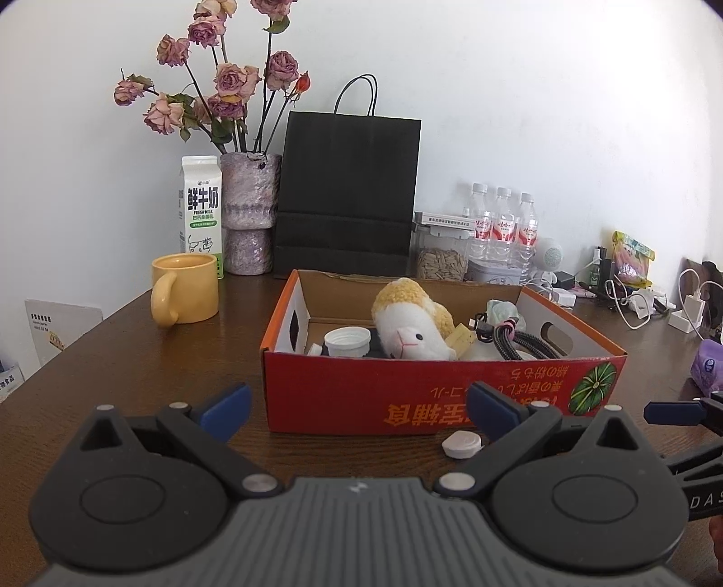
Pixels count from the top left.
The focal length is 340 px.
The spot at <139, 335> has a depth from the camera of 36 cm.
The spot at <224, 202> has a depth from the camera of 58 cm.
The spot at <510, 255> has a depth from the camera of 71 cm.
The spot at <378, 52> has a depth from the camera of 60 cm.
